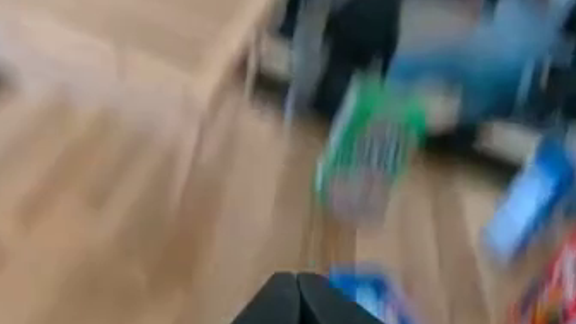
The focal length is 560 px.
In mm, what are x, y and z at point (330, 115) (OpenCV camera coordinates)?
(54, -60, 744)

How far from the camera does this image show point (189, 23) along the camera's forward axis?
405 mm

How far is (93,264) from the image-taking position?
0.41 metres

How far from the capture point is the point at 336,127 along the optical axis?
1.835 feet

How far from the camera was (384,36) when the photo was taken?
674 millimetres

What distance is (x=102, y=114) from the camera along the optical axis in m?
0.58

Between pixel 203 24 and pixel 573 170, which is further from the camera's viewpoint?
pixel 573 170

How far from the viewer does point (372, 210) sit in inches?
22.94

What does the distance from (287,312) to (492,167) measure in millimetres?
745

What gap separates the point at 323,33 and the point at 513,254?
1.122ft

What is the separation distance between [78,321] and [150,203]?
0.15 m

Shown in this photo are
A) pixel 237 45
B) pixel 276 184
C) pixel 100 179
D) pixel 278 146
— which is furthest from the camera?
pixel 278 146

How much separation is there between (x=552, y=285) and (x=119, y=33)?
14.48 inches

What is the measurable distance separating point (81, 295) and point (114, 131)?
22.9 centimetres

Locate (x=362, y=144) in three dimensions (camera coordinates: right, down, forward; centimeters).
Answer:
(7.1, -1.6, 54.4)

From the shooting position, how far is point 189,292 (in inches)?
16.35

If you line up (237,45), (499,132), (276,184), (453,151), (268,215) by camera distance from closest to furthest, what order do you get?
(237,45), (268,215), (276,184), (453,151), (499,132)

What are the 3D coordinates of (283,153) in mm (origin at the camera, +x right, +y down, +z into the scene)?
(-6, -9, 643)

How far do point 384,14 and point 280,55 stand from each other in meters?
0.21

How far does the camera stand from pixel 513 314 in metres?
0.48

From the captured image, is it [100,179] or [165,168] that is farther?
[165,168]

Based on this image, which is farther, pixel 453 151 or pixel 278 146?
pixel 453 151

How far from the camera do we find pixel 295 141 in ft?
2.22
